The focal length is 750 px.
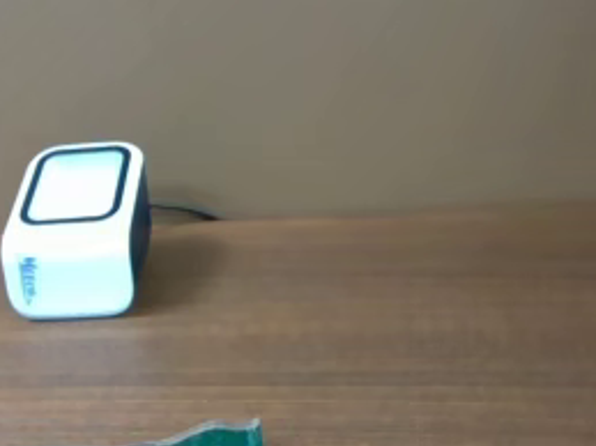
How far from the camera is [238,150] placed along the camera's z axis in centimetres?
62.1

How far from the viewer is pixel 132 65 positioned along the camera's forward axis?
593mm

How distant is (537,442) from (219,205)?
351 millimetres

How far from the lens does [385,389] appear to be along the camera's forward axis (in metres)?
0.416

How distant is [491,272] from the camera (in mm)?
531

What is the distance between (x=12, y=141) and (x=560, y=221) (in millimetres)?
453

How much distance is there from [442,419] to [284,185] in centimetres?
29.2

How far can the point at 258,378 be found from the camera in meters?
0.433

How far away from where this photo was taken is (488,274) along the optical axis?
1.733 feet

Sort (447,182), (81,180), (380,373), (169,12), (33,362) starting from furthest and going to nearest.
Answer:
(447,182)
(169,12)
(81,180)
(33,362)
(380,373)

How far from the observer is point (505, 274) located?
527mm

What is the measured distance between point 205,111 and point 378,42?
0.147 meters

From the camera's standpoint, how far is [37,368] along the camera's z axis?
454 mm

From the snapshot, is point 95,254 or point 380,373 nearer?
point 380,373

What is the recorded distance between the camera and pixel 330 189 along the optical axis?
0.633 metres

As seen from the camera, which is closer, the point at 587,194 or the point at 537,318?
the point at 537,318

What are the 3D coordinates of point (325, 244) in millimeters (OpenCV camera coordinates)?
(21, 17, 588)

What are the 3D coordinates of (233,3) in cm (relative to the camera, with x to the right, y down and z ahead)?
(-5.0, -16.7, 57.1)

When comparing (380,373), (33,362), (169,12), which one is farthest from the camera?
(169,12)

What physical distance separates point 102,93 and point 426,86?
0.260 m

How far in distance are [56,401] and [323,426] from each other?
0.514 ft

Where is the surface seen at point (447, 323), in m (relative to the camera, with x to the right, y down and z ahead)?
(0.093, 0.063, 0.475)
